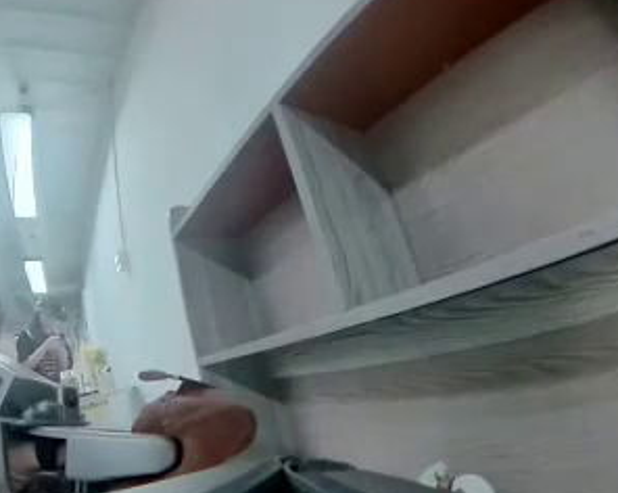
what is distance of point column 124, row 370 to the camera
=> approximately 164.7 cm
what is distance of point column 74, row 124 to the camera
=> approximately 191.0 cm
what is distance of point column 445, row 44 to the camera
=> approximately 27.2 cm
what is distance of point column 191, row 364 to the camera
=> approximately 85.1 cm
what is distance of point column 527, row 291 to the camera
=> approximately 24.1 cm
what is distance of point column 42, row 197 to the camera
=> approximately 233.6 cm
